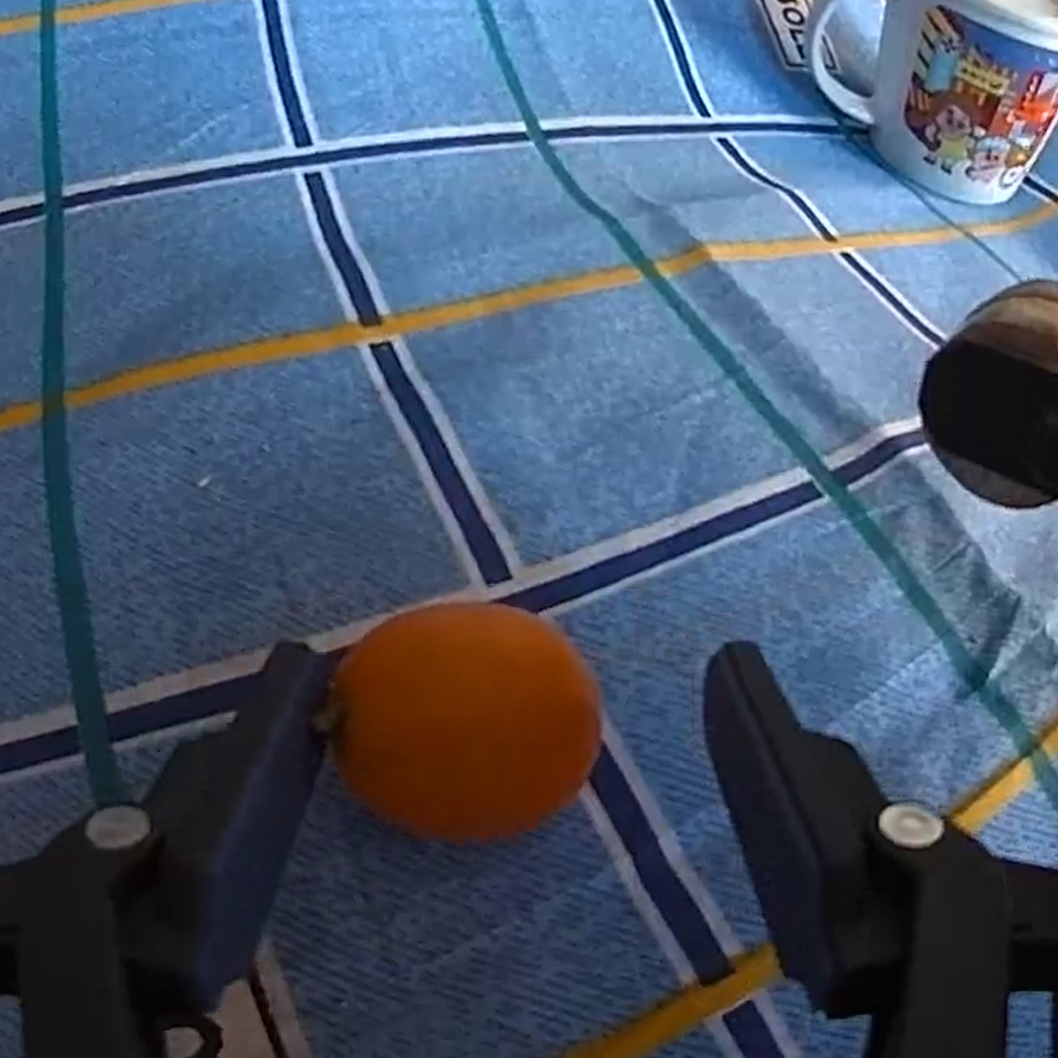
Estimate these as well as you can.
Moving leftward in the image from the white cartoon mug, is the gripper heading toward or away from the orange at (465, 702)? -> Toward.
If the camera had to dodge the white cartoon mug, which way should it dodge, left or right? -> Left.
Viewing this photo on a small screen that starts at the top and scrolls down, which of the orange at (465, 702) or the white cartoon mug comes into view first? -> The white cartoon mug.
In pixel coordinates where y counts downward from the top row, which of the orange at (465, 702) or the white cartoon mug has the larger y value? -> The orange.
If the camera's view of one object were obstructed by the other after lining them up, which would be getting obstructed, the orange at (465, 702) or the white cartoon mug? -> The white cartoon mug.
